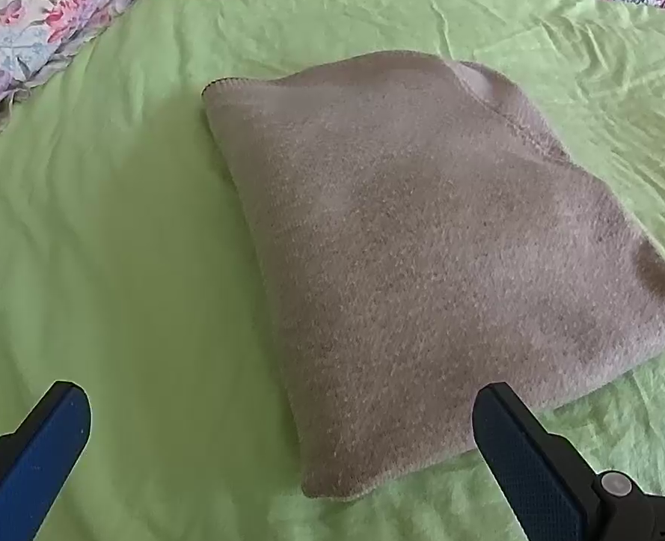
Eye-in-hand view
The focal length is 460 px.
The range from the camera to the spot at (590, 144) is three hundred sixty-three millimetres.
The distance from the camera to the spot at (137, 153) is three hundred forty-three millimetres.
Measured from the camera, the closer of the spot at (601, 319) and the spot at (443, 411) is the spot at (443, 411).
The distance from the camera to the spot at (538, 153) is two hundred seventy-eight millimetres.
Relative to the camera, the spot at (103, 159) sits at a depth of three hundred forty-one millimetres.
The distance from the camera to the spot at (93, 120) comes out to three hundred seventy-five millimetres.
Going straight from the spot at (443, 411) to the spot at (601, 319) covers one hundred two millimetres.
